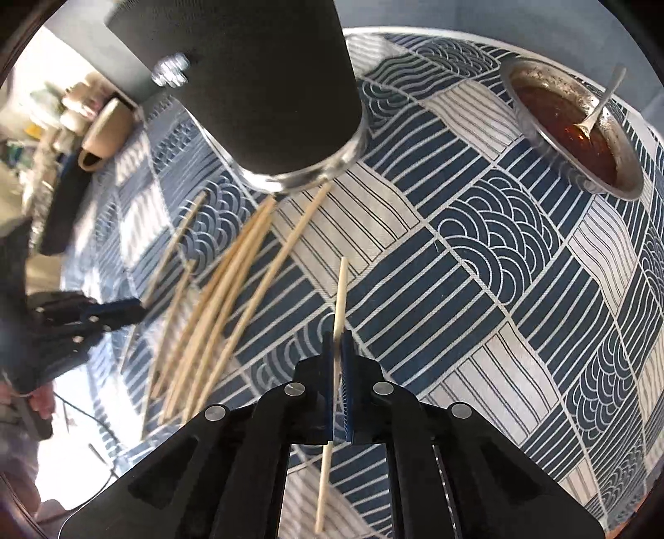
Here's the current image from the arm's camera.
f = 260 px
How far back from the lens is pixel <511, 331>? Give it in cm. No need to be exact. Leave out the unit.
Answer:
12
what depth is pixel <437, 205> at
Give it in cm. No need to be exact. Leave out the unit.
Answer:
14
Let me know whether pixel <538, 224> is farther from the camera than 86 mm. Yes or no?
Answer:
yes
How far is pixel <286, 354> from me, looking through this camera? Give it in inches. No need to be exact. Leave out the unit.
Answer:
6
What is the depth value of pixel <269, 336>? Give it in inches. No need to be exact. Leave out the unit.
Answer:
6
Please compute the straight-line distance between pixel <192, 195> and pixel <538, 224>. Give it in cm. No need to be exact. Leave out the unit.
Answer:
27
